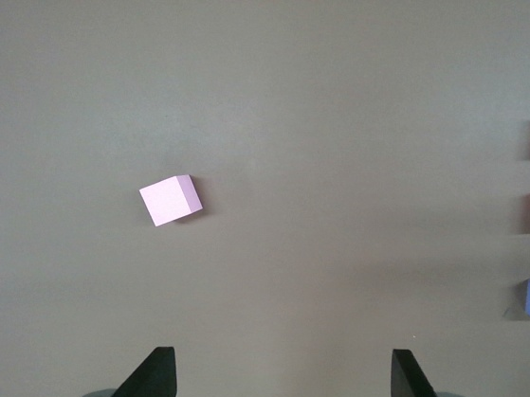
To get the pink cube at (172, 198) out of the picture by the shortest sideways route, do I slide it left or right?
Left.
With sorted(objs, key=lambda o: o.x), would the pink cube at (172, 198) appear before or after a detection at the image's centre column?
Before.
